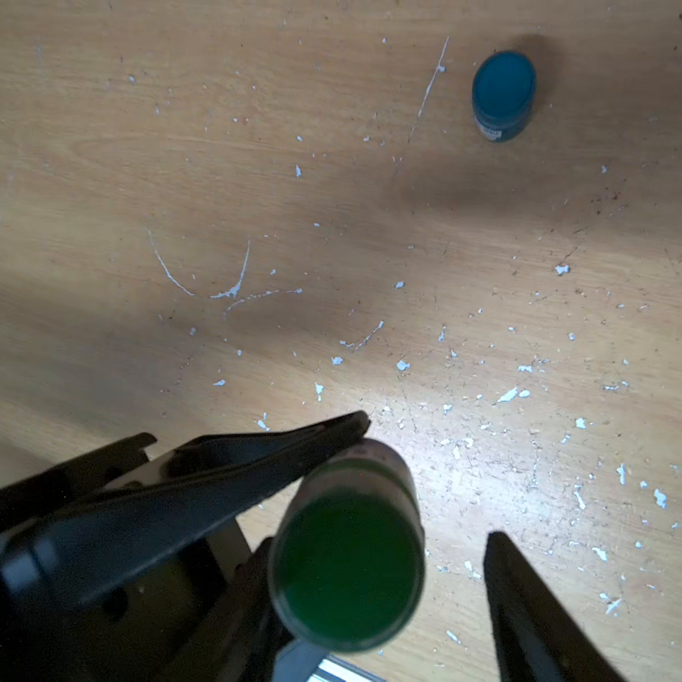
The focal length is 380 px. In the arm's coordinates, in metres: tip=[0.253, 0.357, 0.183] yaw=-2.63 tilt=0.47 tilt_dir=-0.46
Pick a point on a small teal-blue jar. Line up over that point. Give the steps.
Small teal-blue jar: pixel (503, 88)
Spot straight below the gripper: (378, 555)
Offset right in the image ~ 0.030 m
Offset up in the image ~ 0.166 m
Image right, in the arm's axes = (cos(yaw), sin(yaw)) = (cos(-2.63), sin(-2.63)) = (-0.872, -0.490)
Image up, in the arm's axes = (-sin(yaw), cos(yaw)) = (0.490, -0.872)
Move = offset right * image right + offset up * image up = 0.030 * (-0.872, -0.490) + 0.166 * (0.490, -0.872) = (0.055, -0.159) m
New position = tip + move = (0.253, 0.357) + (0.055, -0.159) = (0.308, 0.198) m
Distance to move = sqrt(0.055**2 + (-0.159)**2) = 0.168 m
Lined up before the move (within 0.02 m)? 0.168 >= 0.02, so no
